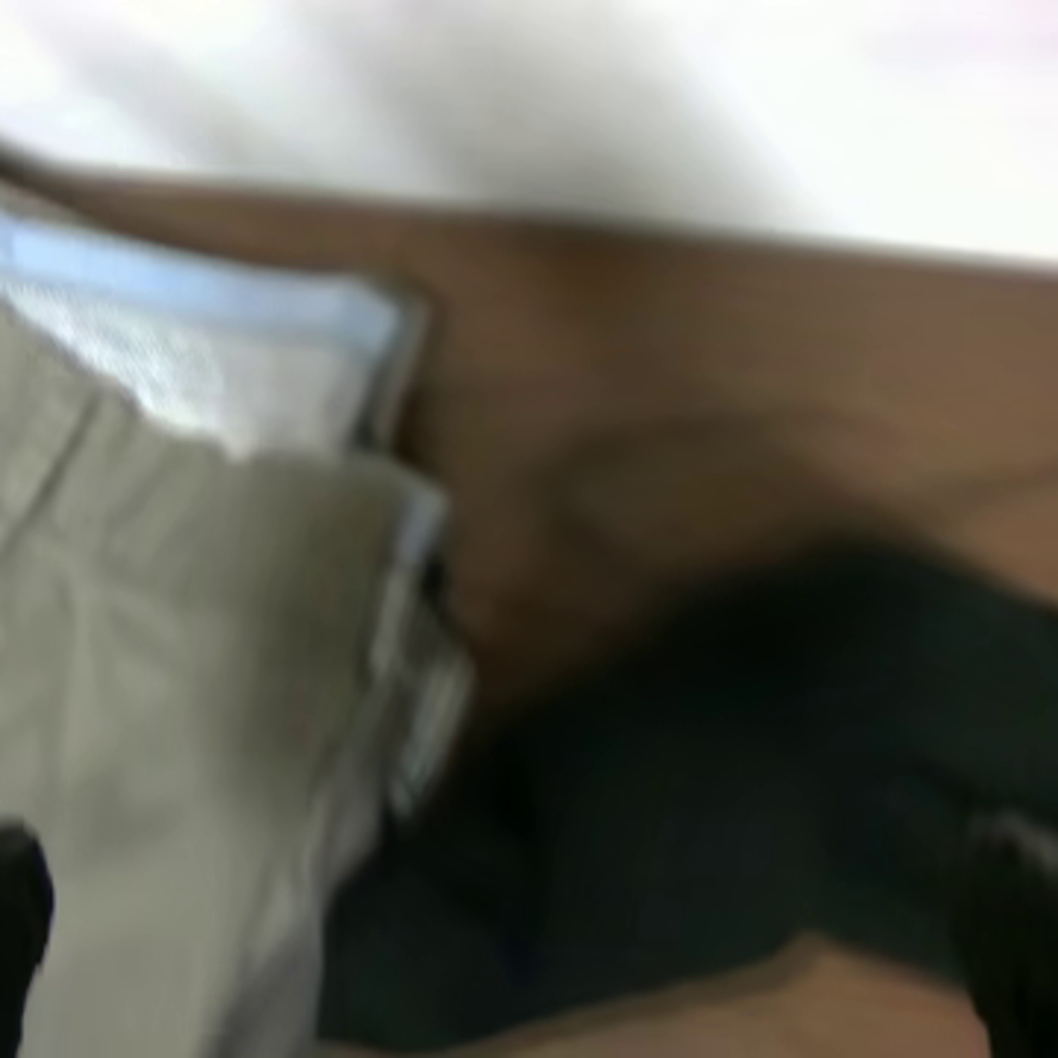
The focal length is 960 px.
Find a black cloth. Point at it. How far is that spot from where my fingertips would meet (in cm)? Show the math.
Where the fingertips would meet: pixel (492, 868), depth ≈ 9.5 cm
Black cloth: pixel (718, 806), depth ≈ 26.6 cm
Forward = object depth - fingertip depth = 26.6 - 9.5 = 17.1 cm
Right of the fingertips ≈ 6.1 cm
Down from the fingertips ≈ 4.3 cm
Straight-line distance = √(forward² + right² + down²) = √(17.1² + 6.1² + 4.3²) = 18.7 cm
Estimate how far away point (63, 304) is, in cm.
24.8
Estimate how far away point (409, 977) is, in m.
0.248
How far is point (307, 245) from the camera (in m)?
0.322
